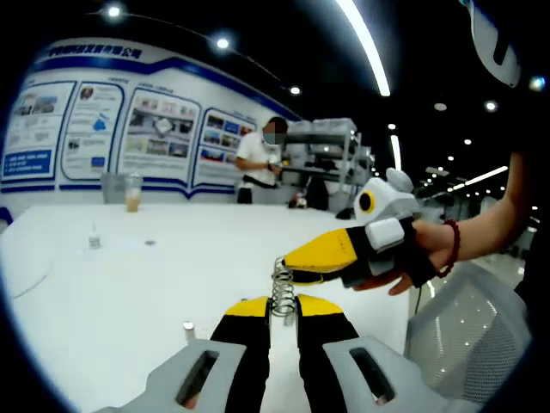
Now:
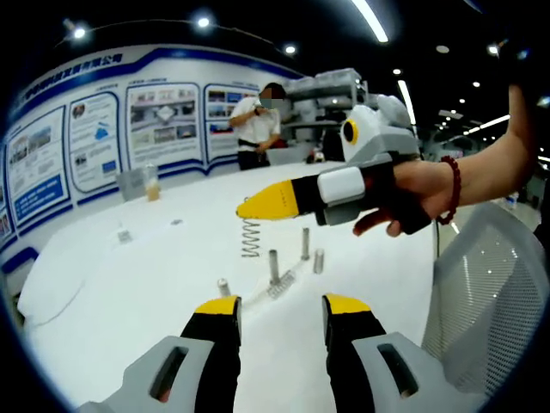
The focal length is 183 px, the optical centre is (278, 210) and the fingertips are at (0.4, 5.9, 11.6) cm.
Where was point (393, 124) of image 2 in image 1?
[400, 190]
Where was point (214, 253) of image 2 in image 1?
[185, 286]
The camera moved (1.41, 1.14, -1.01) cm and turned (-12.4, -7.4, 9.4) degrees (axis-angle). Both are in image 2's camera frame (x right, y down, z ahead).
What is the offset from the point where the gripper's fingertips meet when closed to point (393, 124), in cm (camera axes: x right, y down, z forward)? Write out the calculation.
Match in image 1: (400, 190)
Lens distortion: too large to triangulate
Depth by eye ≈ 13.7 cm
Right of the camera ≈ 11.1 cm
Down from the camera ≈ -8.4 cm
Offset = (right, down, depth) − fingertips = (11.1, -8.4, 13.7) − (0.4, 5.9, 11.6) = (10.7, -14.3, 2.1) cm
Between the fingers? no
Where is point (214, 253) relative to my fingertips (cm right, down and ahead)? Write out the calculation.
Match in image 1: (185, 286)
Lens distortion: too large to triangulate
Depth by eye ≈ 33.5 cm
Right of the camera ≈ -12.6 cm
Down from the camera ≈ 8.3 cm
Offset = (right, down, depth) − fingertips = (-12.6, 8.3, 33.5) − (0.4, 5.9, 11.6) = (-13.0, 2.4, 21.9) cm
Between the fingers? no
